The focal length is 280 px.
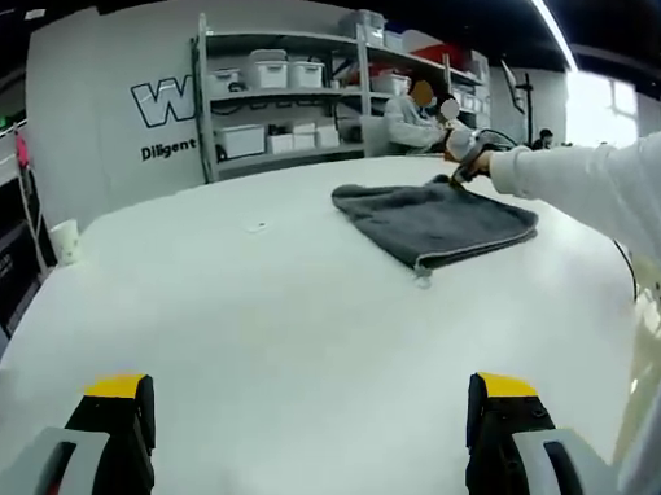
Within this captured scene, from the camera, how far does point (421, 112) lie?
1.573 meters

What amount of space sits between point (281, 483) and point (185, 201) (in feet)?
2.647

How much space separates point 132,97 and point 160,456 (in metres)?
2.739

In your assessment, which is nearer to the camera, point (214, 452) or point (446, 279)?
point (214, 452)

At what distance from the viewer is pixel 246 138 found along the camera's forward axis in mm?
2173

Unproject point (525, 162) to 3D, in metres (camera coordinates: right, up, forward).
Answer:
(0.403, 0.176, 0.440)

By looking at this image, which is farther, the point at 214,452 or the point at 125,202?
the point at 125,202

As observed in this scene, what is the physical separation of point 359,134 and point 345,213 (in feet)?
9.539

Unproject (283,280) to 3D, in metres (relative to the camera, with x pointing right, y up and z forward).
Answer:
(-0.057, -0.040, 0.328)

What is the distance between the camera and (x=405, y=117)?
1512mm

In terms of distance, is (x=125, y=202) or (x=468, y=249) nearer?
(x=468, y=249)

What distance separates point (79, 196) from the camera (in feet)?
5.347

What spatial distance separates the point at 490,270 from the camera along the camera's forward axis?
32.8 centimetres

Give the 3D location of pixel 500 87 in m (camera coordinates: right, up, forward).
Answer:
(3.673, 3.377, 4.241)

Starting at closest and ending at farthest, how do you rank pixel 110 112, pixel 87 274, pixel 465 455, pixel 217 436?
pixel 465 455 < pixel 217 436 < pixel 87 274 < pixel 110 112

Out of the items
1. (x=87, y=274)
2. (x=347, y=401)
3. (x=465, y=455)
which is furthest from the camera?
(x=87, y=274)

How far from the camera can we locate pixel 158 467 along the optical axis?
110mm

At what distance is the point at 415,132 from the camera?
1.424 meters

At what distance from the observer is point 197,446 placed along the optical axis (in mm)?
133

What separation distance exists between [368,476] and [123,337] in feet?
0.890

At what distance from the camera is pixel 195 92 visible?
2.053 meters

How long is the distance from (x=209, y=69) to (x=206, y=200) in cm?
212.6

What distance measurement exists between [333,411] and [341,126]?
320.3 centimetres
